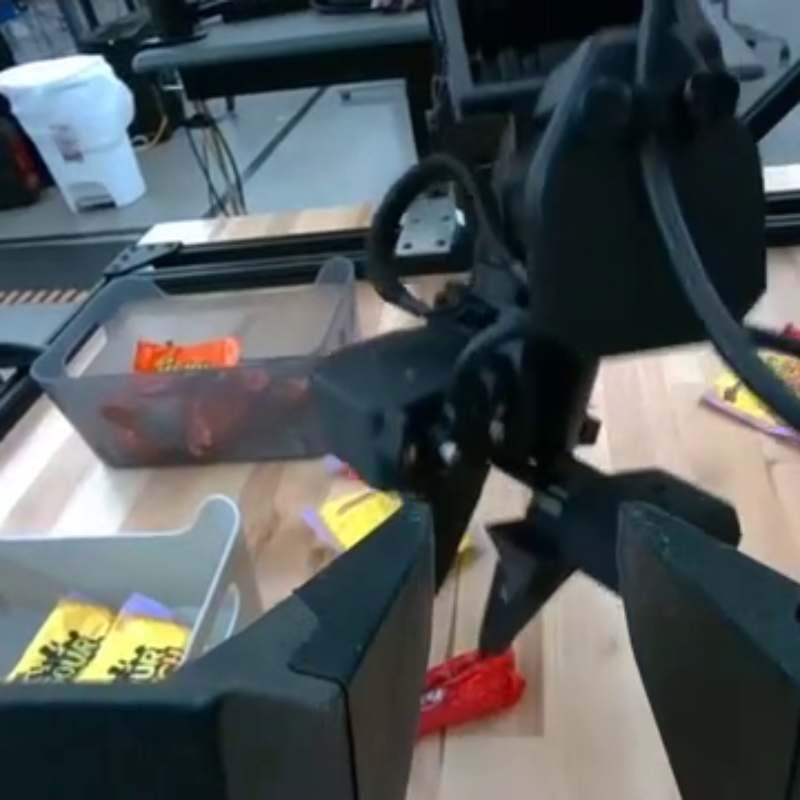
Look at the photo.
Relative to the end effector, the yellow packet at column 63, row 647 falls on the left.
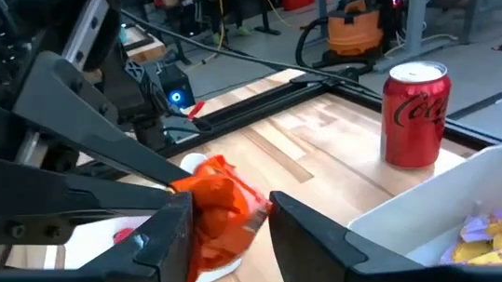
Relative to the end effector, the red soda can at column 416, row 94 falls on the right.
